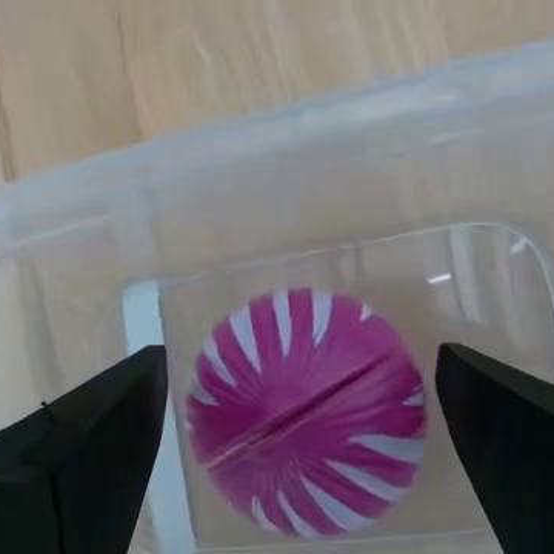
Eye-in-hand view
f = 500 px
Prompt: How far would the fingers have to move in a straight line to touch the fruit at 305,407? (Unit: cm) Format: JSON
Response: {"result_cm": 1.2}

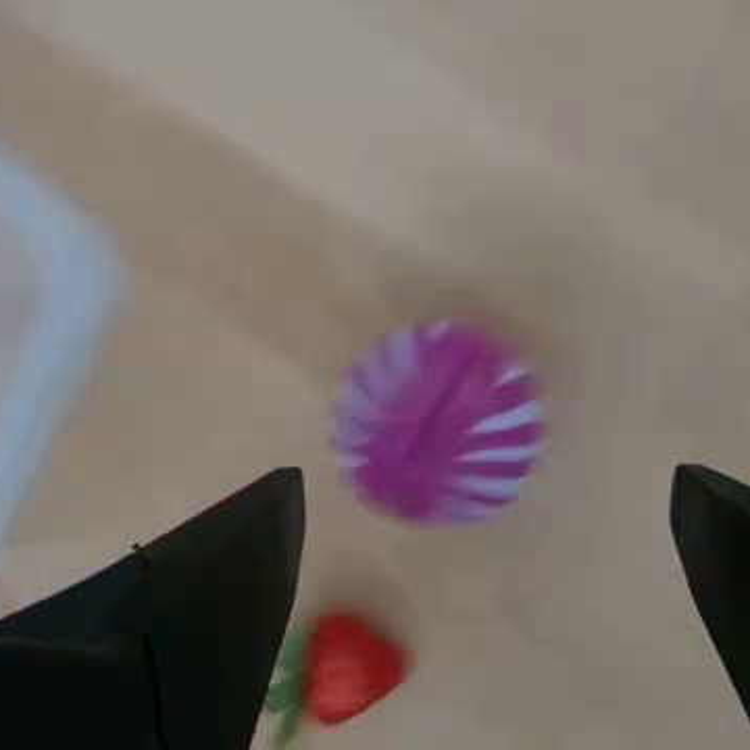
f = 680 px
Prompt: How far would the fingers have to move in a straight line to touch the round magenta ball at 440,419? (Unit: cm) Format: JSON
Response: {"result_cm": 5.5}

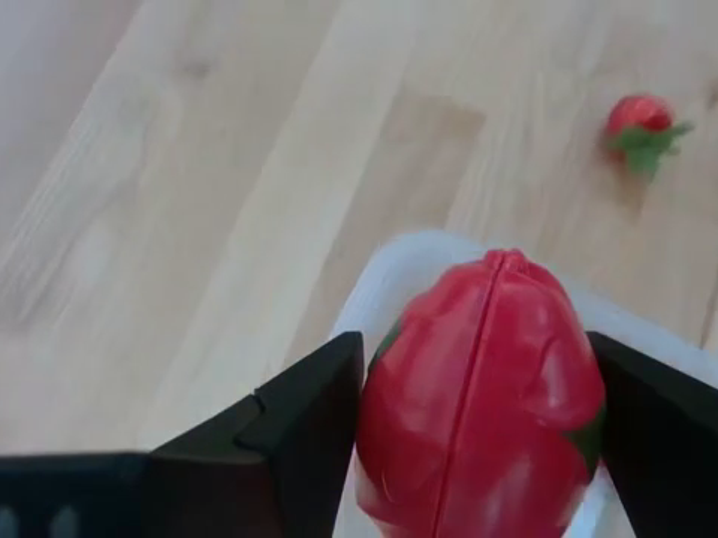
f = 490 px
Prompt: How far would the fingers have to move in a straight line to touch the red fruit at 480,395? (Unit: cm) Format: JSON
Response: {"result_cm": 3.1}

